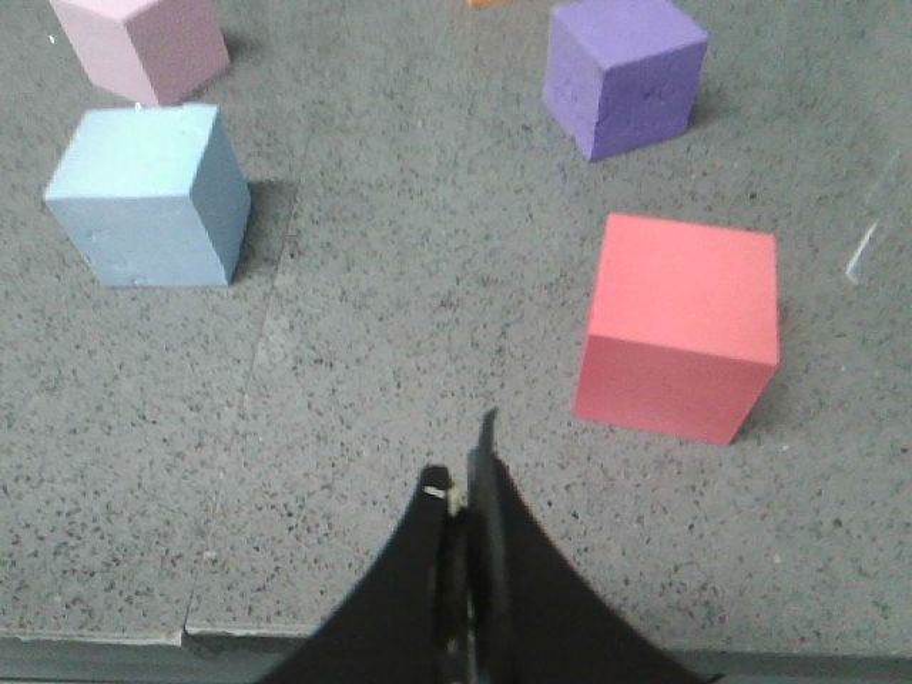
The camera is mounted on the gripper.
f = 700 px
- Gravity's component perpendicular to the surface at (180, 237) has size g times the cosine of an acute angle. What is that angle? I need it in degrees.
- Approx. 90 deg
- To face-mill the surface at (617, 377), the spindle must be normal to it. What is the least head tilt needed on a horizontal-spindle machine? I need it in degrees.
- Approx. 1 deg
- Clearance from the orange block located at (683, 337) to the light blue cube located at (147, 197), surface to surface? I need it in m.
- Approx. 0.167 metres
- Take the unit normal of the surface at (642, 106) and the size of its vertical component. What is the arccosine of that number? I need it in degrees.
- Approx. 89 deg
